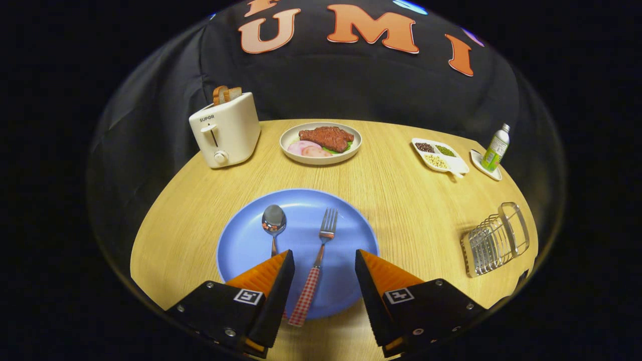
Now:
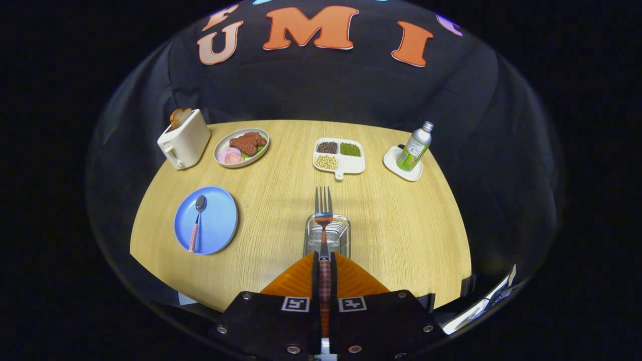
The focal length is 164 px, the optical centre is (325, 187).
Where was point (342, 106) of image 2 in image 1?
[411, 109]
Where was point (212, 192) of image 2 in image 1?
[297, 198]
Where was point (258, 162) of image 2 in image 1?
[353, 160]
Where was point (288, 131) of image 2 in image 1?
[368, 130]
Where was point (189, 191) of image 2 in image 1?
[242, 198]
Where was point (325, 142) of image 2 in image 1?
[418, 142]
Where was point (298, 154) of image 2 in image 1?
[398, 153]
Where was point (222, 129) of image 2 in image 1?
[275, 125]
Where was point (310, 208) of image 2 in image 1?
[448, 212]
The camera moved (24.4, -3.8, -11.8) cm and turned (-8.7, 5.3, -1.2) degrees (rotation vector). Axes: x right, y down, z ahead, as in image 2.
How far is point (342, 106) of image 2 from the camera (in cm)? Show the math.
Match in image 1: (411, 109)
Lens distortion: too large to triangulate
Estimated depth ≈ 63.3 cm
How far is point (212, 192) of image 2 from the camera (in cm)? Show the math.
Match in image 1: (297, 198)
Lens distortion: too large to triangulate
Estimated depth ≈ 38.0 cm
